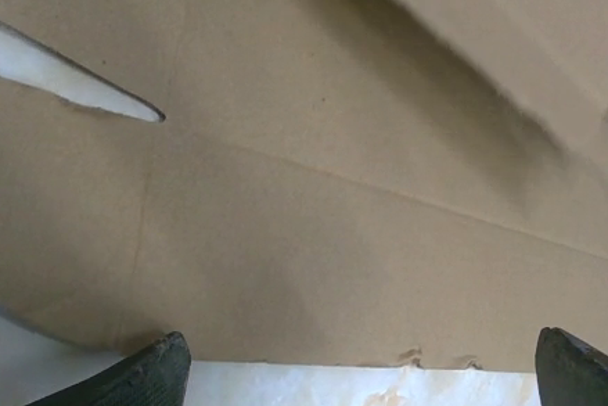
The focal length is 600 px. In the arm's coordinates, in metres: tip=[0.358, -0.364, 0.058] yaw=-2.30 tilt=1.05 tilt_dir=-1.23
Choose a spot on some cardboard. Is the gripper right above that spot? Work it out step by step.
Cardboard: pixel (345, 218)
Where the gripper would land: (282, 330)
Offset right in the picture ≈ 0.022 m
Offset up in the picture ≈ 0.034 m
Picture right, in the arm's axes = (cos(yaw), sin(yaw)) = (cos(-2.30), sin(-2.30)) = (-0.666, -0.746)
Picture up, in the arm's axes = (-sin(yaw), cos(yaw)) = (0.746, -0.666)
Move = offset right * picture right + offset up * picture up = 0.022 * (-0.666, -0.746) + 0.034 * (0.746, -0.666) = (0.011, -0.039) m
New position = tip + move = (0.358, -0.364) + (0.011, -0.039) = (0.369, -0.403) m
Length of the move = sqrt(0.011^2 + (-0.039)^2) = 0.041 m
Lined up (within 0.02 m)? 0.041 >= 0.02, so no
